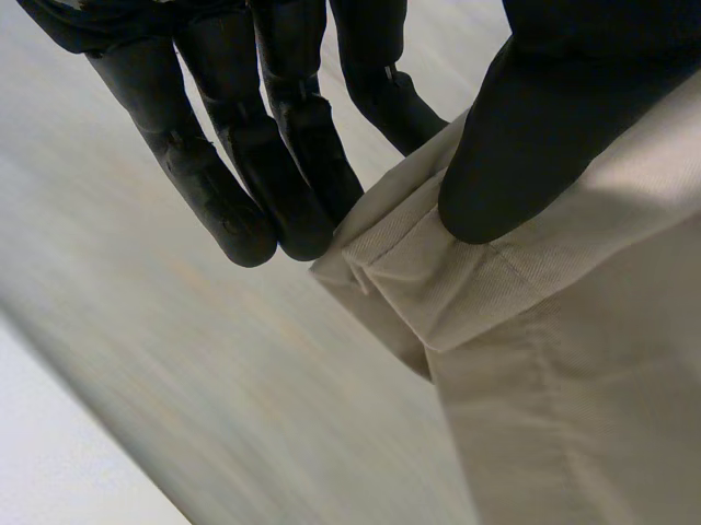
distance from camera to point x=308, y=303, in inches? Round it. 21 inches.
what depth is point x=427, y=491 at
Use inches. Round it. 20 inches.
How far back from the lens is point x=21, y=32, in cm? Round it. 55 centimeters.
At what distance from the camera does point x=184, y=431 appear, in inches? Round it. 21 inches.
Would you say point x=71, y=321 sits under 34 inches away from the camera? Yes.
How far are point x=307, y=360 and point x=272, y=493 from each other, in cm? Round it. 17 centimeters.
